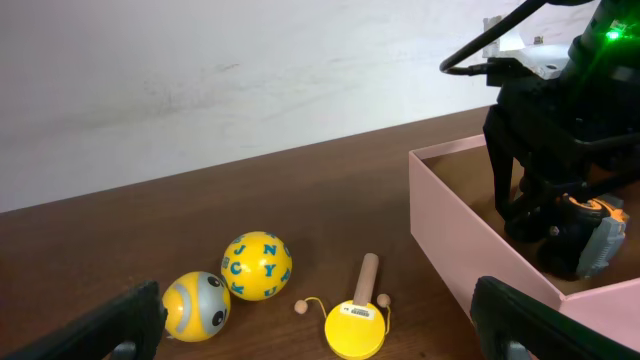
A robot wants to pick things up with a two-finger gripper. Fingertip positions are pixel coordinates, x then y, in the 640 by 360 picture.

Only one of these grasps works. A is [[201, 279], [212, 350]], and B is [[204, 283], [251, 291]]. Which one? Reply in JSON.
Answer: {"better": "A", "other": "finger_hits_object"}

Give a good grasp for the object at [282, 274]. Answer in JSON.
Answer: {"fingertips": [[219, 271], [236, 305]]}

